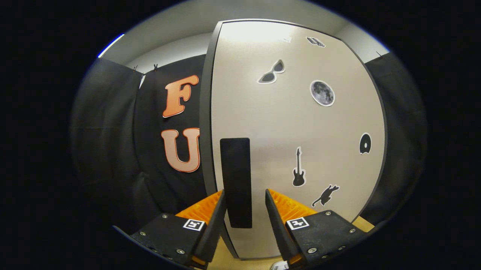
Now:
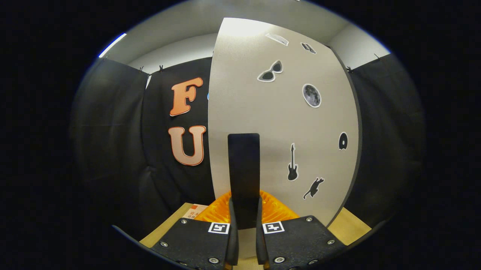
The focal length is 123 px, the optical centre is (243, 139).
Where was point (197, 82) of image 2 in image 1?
[193, 80]
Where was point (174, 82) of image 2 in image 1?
[168, 81]
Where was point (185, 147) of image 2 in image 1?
[179, 151]
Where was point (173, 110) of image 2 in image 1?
[166, 111]
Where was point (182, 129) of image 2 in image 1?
[175, 132]
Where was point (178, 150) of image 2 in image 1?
[172, 155]
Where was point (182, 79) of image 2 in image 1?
[177, 77]
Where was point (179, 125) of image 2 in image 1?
[172, 128]
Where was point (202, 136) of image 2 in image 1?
[198, 139]
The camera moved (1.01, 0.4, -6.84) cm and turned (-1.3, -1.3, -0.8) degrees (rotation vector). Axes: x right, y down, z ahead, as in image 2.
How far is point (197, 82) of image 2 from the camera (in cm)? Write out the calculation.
Same point in image 1: (193, 80)
Lens distortion: too large to triangulate
Estimated depth ~ 75.4 cm
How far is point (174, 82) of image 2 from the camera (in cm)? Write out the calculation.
Same point in image 1: (168, 81)
Lens distortion: too large to triangulate
Estimated depth ~ 79.2 cm
